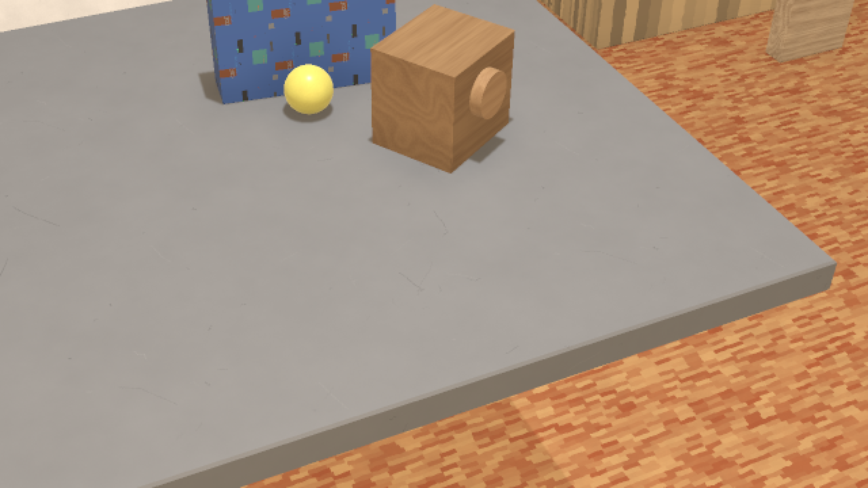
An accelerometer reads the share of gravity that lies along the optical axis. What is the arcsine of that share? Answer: ~39 deg
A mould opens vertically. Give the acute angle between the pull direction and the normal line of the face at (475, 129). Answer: ~90 deg
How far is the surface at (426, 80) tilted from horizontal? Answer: ~90 deg
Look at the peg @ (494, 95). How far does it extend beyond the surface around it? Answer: ~0.01 m
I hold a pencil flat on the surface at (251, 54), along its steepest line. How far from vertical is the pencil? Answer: ~0 deg
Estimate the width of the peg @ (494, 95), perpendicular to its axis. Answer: ~0.04 m
